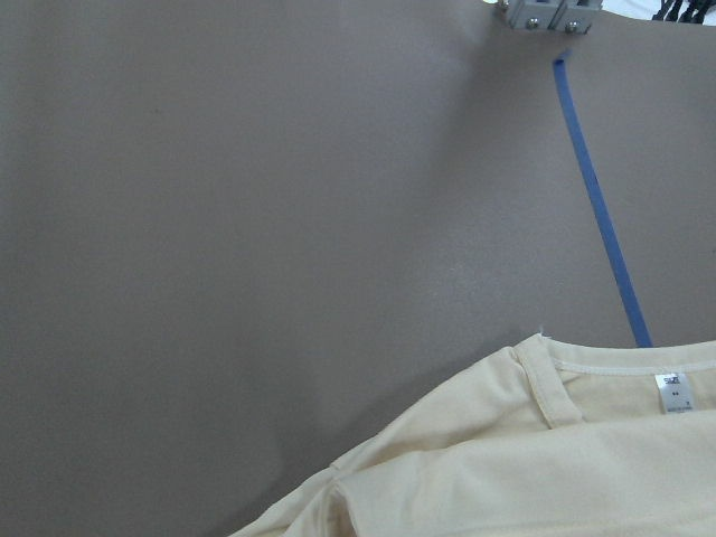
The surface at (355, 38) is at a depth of thirty-seven centimetres.
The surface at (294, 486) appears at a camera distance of twenty-four centimetres.
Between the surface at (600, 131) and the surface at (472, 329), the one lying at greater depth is the surface at (600, 131).
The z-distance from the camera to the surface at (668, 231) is thirty-four centimetres.
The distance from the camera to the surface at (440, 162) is thirty-three centimetres.
